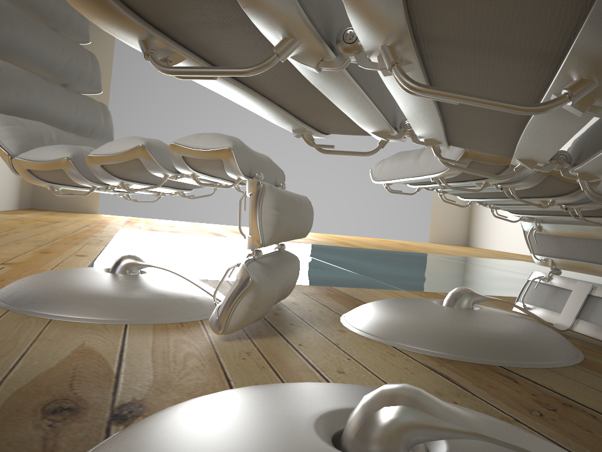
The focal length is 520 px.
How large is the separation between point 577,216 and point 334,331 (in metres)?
0.64

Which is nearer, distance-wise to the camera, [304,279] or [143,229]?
[304,279]

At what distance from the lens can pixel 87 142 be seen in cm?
130

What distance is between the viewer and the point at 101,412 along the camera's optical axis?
0.59 meters

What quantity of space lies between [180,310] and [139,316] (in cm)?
9

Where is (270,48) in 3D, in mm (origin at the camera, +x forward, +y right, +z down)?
(341, -20, -106)

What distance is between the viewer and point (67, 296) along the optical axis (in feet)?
3.46

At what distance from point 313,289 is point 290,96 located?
4.34ft

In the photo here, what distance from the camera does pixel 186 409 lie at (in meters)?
0.51

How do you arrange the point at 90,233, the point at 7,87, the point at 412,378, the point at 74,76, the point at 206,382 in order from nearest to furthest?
1. the point at 206,382
2. the point at 412,378
3. the point at 7,87
4. the point at 74,76
5. the point at 90,233

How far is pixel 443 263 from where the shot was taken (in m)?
3.61

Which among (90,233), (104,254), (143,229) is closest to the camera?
(104,254)

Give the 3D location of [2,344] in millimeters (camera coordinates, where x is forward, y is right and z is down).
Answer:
(815, -467, 209)

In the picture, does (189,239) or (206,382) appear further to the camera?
(189,239)

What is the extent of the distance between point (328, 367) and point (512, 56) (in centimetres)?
69

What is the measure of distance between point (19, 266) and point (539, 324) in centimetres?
148

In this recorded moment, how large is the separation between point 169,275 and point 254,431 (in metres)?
0.91

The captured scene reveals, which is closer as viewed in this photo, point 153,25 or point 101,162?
point 153,25

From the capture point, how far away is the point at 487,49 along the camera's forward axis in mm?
265

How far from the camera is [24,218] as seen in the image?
4.12 meters

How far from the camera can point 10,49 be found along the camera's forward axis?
3.91ft

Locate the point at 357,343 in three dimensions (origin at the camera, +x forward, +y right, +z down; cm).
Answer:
(105, 11, 27)

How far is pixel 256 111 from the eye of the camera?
0.53 meters
